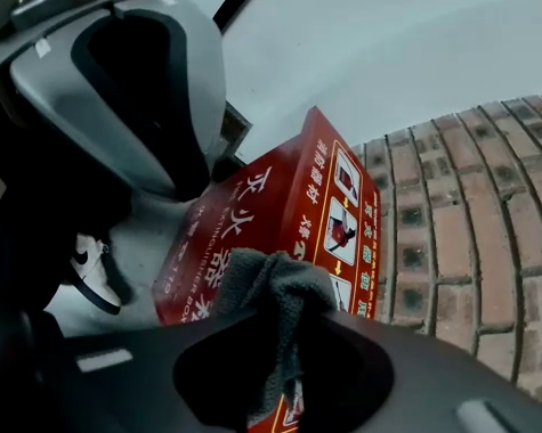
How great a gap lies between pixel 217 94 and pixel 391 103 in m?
0.43

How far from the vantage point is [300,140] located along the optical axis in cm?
17.8

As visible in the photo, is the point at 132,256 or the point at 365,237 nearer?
the point at 365,237

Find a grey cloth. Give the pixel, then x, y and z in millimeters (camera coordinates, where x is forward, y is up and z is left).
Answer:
(285, 282), at (97, -38, -8)

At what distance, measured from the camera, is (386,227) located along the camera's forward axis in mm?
261

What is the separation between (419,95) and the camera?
248 millimetres

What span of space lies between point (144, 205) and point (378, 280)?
0.70 meters

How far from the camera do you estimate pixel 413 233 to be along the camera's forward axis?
0.22 metres

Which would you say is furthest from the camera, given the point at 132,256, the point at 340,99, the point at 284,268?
the point at 132,256

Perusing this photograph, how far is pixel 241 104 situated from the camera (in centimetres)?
62.1

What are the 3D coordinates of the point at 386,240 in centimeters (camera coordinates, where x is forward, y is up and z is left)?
(25.0, -4.1, -19.3)

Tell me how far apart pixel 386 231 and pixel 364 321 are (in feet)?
0.80

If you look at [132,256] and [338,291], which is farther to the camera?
[132,256]

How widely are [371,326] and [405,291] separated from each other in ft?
0.66

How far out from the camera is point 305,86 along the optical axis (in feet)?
1.52

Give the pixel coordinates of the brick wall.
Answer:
(476, 218)

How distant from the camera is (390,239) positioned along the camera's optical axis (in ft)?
0.80

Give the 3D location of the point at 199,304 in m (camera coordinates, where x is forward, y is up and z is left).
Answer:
(0.195, -0.108, 0.091)

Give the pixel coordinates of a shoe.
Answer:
[95, 267]

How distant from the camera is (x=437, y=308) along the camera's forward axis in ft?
0.48
